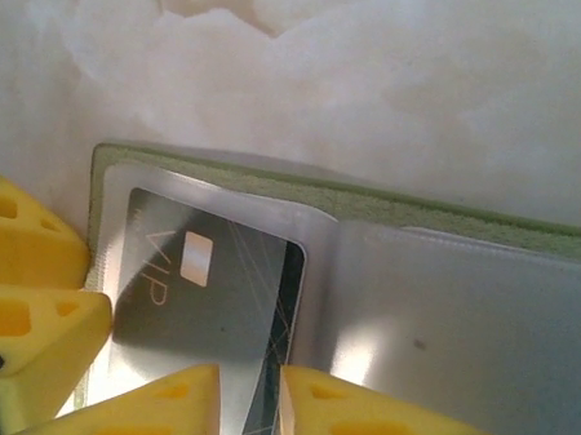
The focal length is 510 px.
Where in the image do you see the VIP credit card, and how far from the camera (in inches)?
<204, 284>, 4.8 in
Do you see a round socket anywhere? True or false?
False
